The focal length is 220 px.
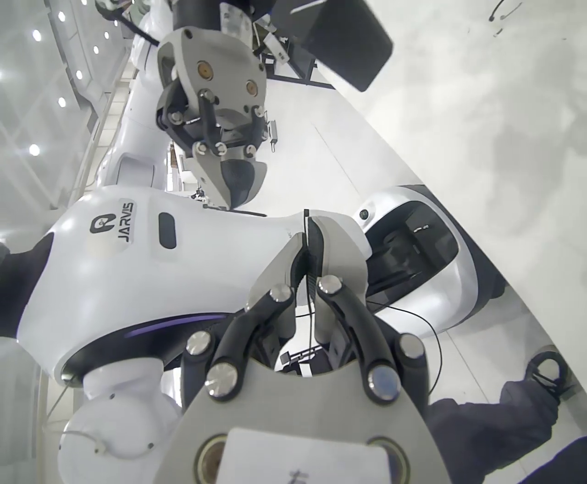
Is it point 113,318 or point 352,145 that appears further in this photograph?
point 352,145

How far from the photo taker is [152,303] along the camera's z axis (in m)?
0.269

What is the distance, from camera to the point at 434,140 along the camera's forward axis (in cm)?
34.3

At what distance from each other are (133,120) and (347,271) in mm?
478

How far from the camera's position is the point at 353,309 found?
76 mm

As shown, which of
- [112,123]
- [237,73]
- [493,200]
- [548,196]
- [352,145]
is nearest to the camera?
[237,73]

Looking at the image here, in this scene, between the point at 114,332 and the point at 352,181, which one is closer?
the point at 114,332

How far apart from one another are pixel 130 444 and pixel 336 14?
1.259 ft

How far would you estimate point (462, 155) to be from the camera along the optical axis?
310mm

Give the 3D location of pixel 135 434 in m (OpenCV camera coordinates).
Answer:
(-0.177, 0.214, 0.208)

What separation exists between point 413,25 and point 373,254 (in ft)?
2.590

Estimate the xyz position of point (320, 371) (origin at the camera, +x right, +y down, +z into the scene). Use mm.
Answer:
(120, 860, 1347)

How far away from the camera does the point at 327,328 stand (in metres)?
0.087

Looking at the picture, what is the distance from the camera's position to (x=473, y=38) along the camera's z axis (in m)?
0.269

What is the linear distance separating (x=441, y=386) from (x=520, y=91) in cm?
124.5

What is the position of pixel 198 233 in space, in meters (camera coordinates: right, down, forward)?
(-0.166, 0.000, 0.351)

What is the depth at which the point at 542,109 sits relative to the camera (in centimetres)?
22.3

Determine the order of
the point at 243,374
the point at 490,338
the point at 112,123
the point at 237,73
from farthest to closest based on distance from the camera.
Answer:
the point at 112,123
the point at 490,338
the point at 237,73
the point at 243,374

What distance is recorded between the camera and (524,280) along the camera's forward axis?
10.22 inches

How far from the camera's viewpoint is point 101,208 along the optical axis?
11.26 inches

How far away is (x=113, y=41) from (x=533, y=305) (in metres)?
7.607

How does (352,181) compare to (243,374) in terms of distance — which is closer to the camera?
(243,374)

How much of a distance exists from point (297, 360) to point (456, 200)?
1499mm
